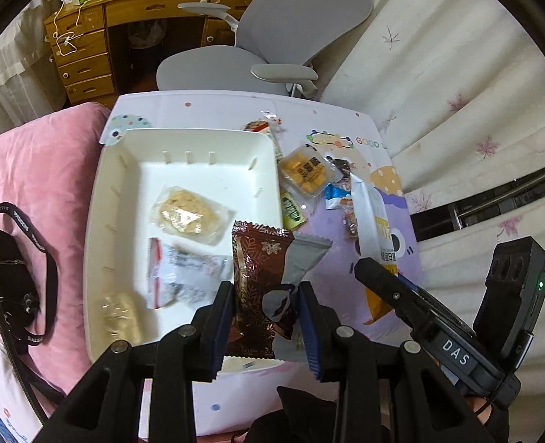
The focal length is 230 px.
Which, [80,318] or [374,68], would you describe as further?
[374,68]

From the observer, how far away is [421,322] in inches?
4.00

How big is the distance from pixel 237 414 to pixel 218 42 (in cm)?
140.2

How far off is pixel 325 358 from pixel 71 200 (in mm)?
602

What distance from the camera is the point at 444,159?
1.297ft

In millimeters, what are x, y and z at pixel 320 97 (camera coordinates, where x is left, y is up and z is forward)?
(-171, 437, 709)

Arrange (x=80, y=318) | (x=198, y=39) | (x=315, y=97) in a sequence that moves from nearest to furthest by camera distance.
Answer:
(x=80, y=318), (x=315, y=97), (x=198, y=39)

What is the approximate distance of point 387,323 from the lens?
1.301ft

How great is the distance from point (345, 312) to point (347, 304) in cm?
1.5

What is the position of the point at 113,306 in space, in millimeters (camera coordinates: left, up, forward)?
(192, -102, 214)

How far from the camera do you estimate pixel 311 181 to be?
1.254 feet

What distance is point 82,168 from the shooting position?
16.67 inches

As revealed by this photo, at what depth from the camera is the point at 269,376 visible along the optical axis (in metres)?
0.299

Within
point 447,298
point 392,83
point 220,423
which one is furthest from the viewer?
point 392,83

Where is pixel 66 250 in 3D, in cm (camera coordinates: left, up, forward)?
(46.3, -6.0, 35.4)

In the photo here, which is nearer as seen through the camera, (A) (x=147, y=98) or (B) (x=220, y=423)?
(B) (x=220, y=423)

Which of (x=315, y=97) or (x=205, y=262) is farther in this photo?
(x=315, y=97)

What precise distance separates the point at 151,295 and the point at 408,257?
1.726 feet

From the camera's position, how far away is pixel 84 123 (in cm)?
43.1

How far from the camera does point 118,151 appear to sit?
279 millimetres

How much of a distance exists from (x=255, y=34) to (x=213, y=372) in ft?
3.343

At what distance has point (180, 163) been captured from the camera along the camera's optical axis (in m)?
0.356

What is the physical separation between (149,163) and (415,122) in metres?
0.595
